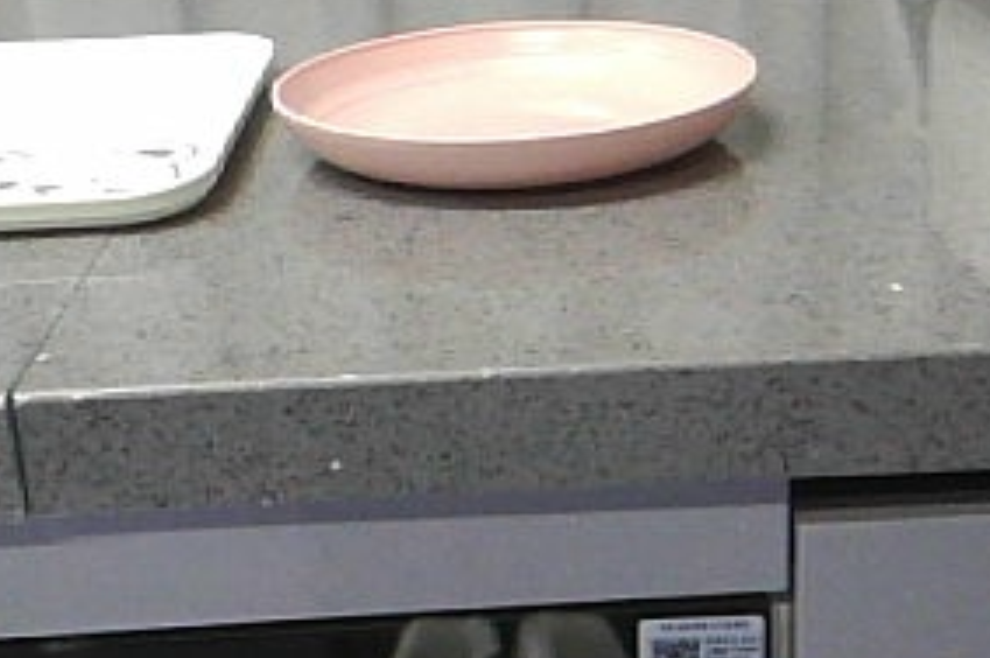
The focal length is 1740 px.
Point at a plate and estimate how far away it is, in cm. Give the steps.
Location: (568, 103)
Endpoints: (274, 105), (739, 105)
Size in the image = 739 − 274 = 465 px
Real size ≈ 19.0 cm
Distance from the camera = focal length × real size / size in the image = 1740 × 19.0 / 465 = 71.1 cm
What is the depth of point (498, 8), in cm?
99.0
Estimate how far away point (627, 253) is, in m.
0.589
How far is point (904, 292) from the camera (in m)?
0.544
